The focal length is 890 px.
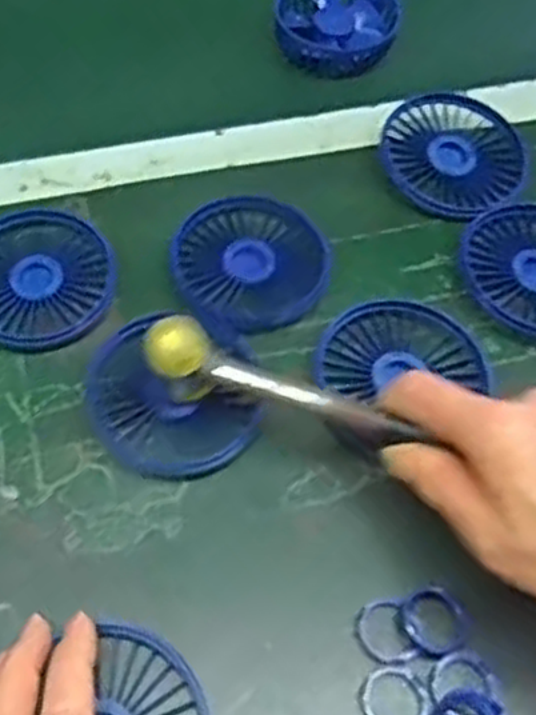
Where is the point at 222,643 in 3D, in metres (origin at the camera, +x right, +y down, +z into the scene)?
(-0.022, 0.123, 0.419)

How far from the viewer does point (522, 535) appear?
369mm

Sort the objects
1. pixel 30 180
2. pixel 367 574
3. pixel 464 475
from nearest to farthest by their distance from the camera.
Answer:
pixel 464 475
pixel 367 574
pixel 30 180

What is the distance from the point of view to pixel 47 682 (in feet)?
1.213

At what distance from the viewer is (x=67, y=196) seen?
0.520m

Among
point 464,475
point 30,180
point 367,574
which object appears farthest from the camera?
point 30,180

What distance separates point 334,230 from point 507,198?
10.4 centimetres

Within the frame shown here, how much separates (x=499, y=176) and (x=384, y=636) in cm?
27.6

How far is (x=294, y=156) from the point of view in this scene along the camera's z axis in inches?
22.27

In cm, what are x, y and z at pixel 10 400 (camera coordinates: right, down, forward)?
(-13.4, 2.3, 46.2)

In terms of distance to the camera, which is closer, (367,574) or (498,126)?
(367,574)

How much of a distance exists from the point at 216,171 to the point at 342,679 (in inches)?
11.39

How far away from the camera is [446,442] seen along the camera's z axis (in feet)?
1.314

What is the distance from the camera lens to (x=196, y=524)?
44.3cm

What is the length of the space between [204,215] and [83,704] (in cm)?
26.0

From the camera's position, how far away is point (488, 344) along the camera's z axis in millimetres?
501

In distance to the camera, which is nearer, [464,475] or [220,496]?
[464,475]

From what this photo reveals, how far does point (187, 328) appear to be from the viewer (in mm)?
422

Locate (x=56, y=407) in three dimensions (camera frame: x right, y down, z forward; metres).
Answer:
(-0.109, 0.026, 0.462)

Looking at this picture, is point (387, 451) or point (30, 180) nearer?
point (387, 451)

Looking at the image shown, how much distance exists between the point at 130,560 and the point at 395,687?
12.5 cm

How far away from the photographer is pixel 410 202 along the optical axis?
1.770 feet

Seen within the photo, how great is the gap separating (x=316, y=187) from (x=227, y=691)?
0.934ft
